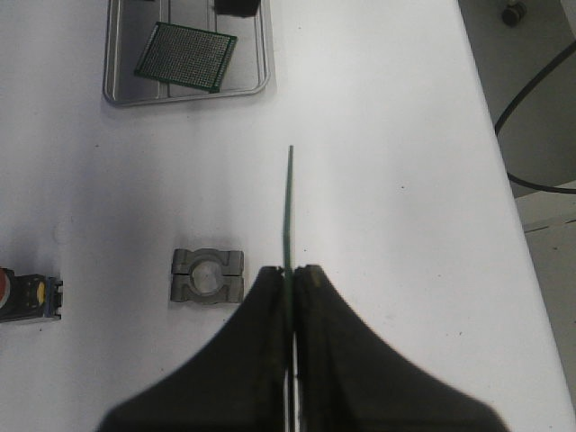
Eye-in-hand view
**From where this photo was taken, how far away is the spot at pixel <487, 319>? (in meters) Answer in JSON.**
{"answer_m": 0.322}

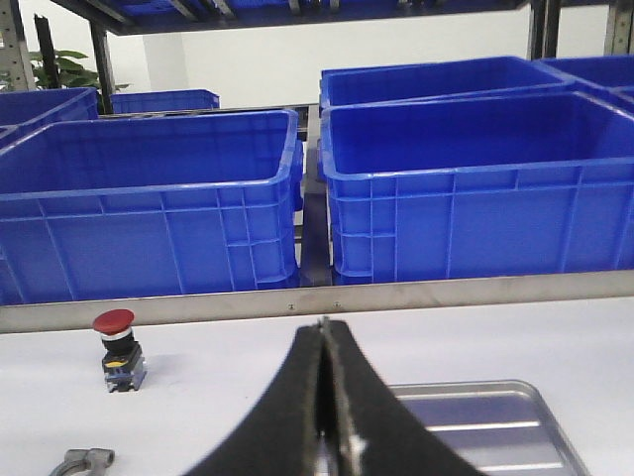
**From where this photo was taken, how far away is the spot at pixel <180, 333>? (in meters) Answer in JSON.**
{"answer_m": 0.589}

